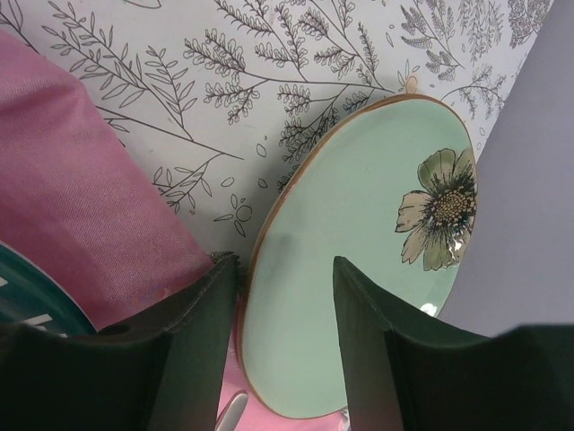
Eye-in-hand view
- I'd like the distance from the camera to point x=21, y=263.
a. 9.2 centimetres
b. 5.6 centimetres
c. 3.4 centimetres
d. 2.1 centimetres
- a
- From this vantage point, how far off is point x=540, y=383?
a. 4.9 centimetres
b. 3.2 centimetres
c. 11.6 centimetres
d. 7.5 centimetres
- b
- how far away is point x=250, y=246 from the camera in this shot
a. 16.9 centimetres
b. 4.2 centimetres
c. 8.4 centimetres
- a
